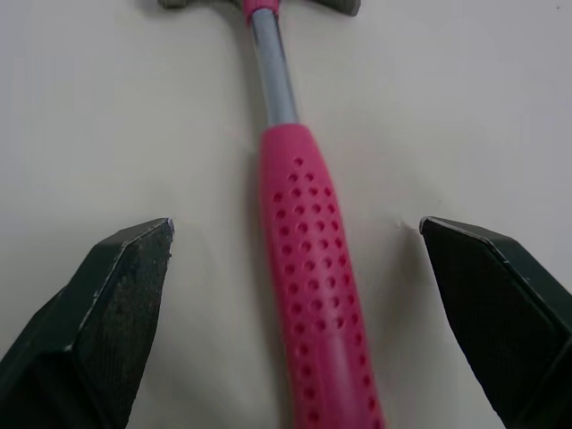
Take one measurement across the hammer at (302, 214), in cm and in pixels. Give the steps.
Actual span ≈ 2.0 cm
Edges: (262, 223), (338, 207)
Span in the image = √((338 - 262)² + (223 - 207)²) = 78 px
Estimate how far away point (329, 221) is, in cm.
8.9
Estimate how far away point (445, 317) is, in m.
0.093
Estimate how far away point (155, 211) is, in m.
0.101
